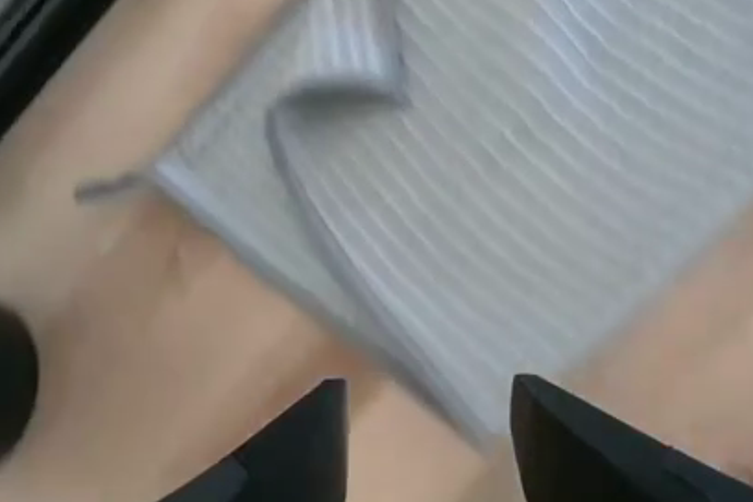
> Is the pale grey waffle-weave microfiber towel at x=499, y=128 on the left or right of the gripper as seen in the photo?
Right, judging by the image.
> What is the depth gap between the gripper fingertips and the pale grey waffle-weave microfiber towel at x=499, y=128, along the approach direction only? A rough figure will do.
About 12 centimetres, forward only.
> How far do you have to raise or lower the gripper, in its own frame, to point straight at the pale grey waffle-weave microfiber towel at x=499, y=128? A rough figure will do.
You'd move 4 centimetres up.
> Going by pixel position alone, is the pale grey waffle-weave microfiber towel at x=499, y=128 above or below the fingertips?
The pale grey waffle-weave microfiber towel at x=499, y=128 appears above the fingertips in the photo.
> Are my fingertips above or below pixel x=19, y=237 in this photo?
The fingertips appear below pixel x=19, y=237 in the photo.
